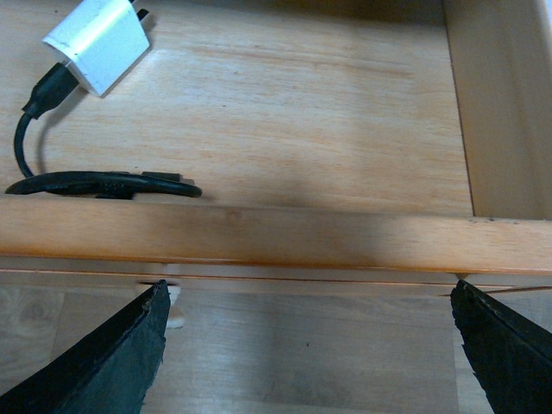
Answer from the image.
Question: What's the offset between my fingertips and the charger at x=100, y=39, per axis of my own frame in centimetres?
Answer: 10.7 cm left, 5.8 cm up, 13.7 cm forward.

